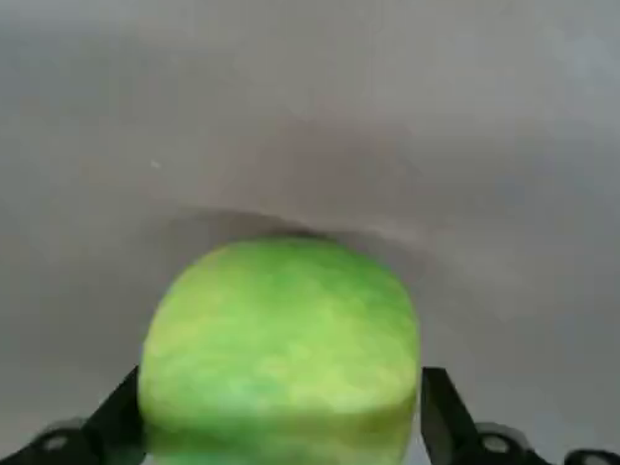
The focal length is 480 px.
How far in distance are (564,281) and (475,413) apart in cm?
6.4

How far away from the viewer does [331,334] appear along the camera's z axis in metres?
0.119

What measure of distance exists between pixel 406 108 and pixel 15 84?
0.400 ft

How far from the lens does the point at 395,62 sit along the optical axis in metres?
0.148

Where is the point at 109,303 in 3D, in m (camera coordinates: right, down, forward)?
(-0.071, 0.025, 0.172)

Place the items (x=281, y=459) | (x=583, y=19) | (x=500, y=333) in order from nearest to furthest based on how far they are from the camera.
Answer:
(x=281, y=459) < (x=583, y=19) < (x=500, y=333)

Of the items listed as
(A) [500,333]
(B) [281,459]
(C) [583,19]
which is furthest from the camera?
(A) [500,333]

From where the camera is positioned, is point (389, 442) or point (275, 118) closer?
point (389, 442)

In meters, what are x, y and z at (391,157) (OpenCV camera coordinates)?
(0.027, -0.025, 0.158)

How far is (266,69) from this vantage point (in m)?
0.148

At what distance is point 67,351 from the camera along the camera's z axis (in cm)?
17.8

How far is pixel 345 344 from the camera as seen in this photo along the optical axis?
0.391 ft

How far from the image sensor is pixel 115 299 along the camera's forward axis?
6.76 inches

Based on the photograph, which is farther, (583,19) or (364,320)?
(583,19)

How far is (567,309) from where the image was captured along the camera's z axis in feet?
0.585

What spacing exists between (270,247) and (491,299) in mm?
89

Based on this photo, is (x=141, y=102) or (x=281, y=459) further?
(x=141, y=102)

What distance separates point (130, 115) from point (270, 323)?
3.23 inches

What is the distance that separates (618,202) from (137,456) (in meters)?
0.172

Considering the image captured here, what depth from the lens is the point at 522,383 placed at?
0.189 metres

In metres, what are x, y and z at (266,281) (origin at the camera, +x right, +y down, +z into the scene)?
(-0.011, 0.013, 0.126)

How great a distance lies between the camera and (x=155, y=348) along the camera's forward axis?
0.418ft

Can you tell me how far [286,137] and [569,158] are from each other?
0.315 feet
